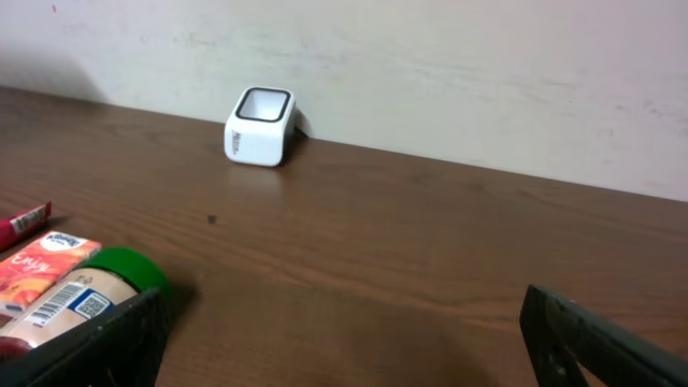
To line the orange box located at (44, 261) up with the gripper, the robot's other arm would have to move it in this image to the right.
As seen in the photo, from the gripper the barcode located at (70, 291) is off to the left.
